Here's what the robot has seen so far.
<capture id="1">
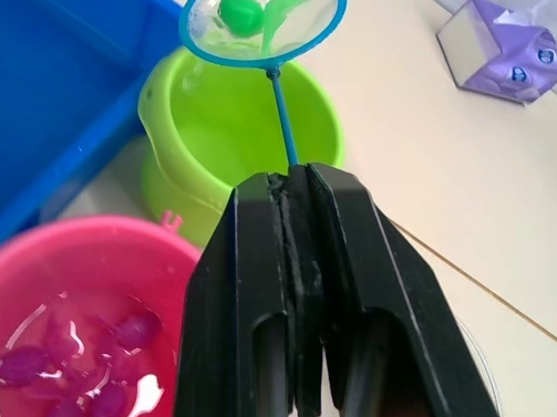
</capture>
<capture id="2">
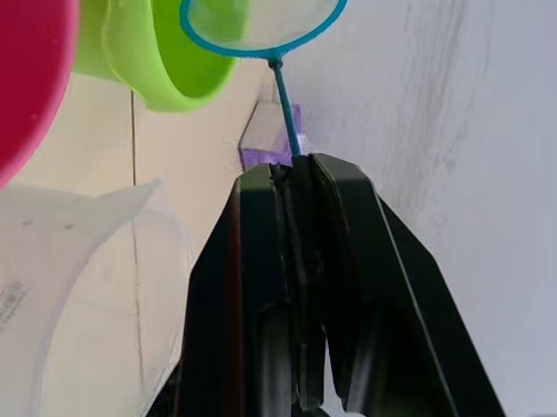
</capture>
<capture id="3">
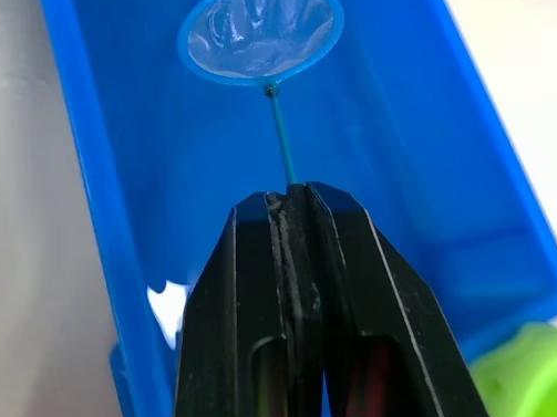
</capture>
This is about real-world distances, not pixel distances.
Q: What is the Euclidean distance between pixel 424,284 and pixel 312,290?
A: 1.6 cm
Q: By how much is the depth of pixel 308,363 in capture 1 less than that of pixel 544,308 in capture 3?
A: 13.1 cm
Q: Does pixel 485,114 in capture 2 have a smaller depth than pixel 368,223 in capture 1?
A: no
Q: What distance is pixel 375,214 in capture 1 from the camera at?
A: 7.1 cm
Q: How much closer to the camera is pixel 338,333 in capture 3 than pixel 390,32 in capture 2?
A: 59.4 cm
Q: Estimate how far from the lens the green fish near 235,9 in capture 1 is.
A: 18.7 cm
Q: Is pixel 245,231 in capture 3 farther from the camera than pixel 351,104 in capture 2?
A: no
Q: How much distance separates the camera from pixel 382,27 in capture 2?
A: 65.6 cm
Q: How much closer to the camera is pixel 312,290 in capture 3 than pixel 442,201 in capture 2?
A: 65.7 cm
